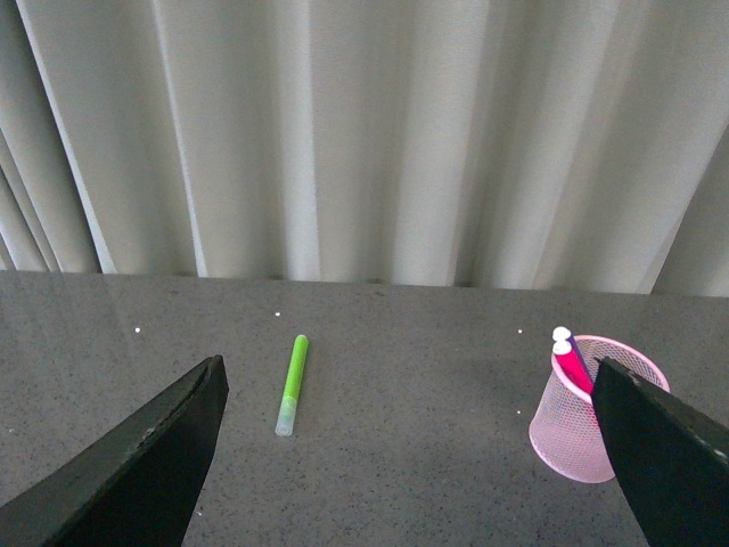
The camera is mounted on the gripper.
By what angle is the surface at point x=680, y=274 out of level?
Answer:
About 89 deg
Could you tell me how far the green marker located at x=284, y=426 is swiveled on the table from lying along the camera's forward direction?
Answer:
About 0 deg
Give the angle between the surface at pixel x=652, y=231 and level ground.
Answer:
About 86 deg
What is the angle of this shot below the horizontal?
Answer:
About 31 deg
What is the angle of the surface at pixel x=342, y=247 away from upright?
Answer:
About 3 deg
